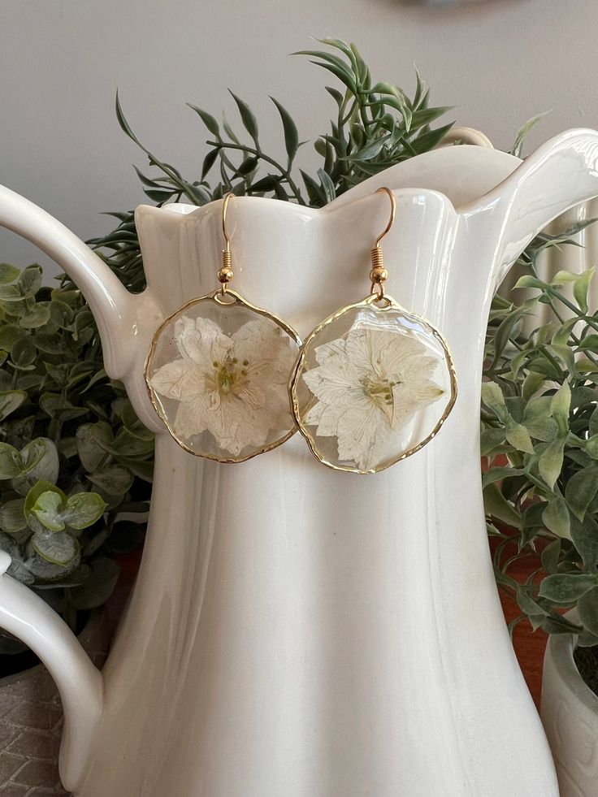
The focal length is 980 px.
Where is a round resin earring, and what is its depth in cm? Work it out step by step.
Pixel: (372, 380)
Edge pixels: (353, 470), (392, 192)
Size in pixels = √((392 - 353)² + (470 - 192)²) = 281 px
True size ≈ 5.2 cm
Depth = focal length · true size / size in pixels = 980 · 5.2 / 281 = 18.1 cm
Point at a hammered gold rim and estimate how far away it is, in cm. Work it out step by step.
Pixel: (301, 361)
Edge pixels: (318, 459), (417, 314)
Size in pixels = √((417 - 318)² + (459 - 314)²) = 176 px
True size ≈ 3.3 cm
Depth = focal length · true size / size in pixels = 980 · 3.3 / 176 = 18.4 cm
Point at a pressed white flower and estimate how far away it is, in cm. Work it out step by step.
Pixel: (370, 391)
Edge pixels: (339, 459), (404, 334)
Size in pixels = √((404 - 339)² + (459 - 334)²) = 141 px
True size ≈ 2.6 cm
Depth = focal length · true size / size in pixels = 980 · 2.6 / 141 = 18.1 cm
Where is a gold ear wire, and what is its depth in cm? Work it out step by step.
Pixel: (378, 252)
Edge pixels: (379, 299), (389, 188)
Size in pixels = √((389 - 379)² + (299 - 188)²) = 111 px
True size ≈ 2.0 cm
Depth = focal length · true size / size in pixels = 980 · 2.0 / 111 = 17.7 cm
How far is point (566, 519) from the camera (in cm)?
21.5
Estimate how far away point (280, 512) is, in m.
0.189
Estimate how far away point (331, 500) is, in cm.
18.9
